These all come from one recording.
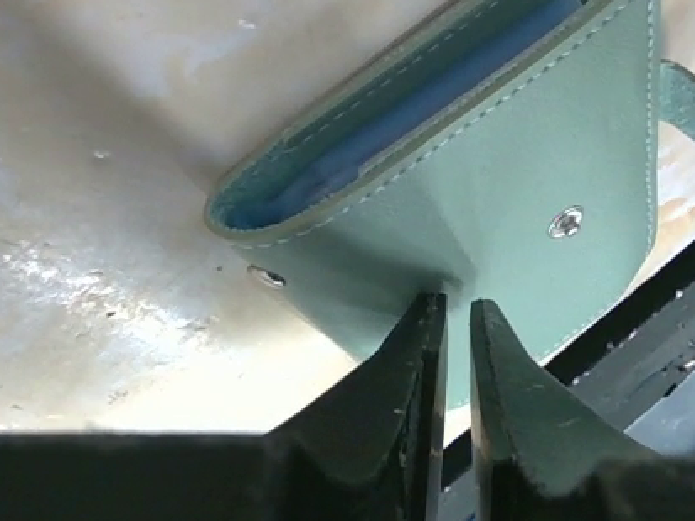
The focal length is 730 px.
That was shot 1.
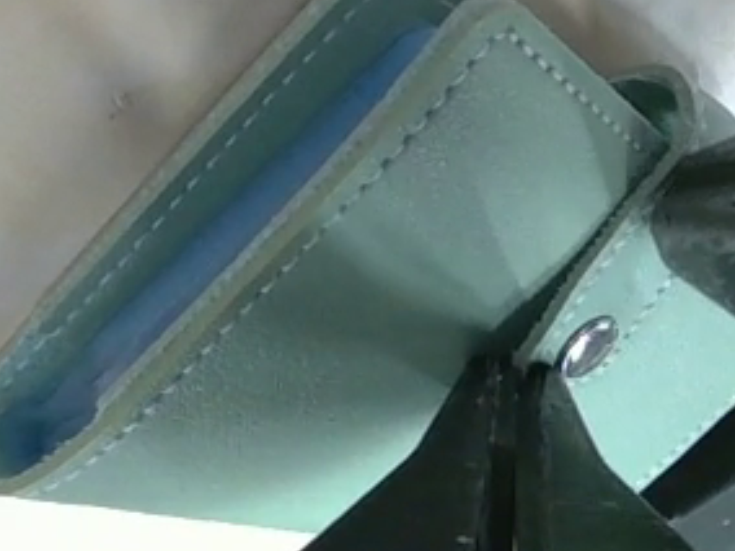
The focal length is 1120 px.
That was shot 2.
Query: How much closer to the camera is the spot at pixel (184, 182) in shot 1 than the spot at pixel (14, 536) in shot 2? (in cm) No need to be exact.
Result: 4 cm
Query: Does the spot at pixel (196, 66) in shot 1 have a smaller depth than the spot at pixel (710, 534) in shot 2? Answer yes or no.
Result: Yes
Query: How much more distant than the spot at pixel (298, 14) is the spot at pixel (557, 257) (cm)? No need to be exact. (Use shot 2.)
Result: About 2 cm
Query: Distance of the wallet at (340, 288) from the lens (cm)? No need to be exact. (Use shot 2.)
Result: About 11 cm
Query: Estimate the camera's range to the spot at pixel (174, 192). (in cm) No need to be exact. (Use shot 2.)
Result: About 11 cm
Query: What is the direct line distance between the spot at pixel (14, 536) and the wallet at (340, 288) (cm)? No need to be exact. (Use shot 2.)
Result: About 7 cm
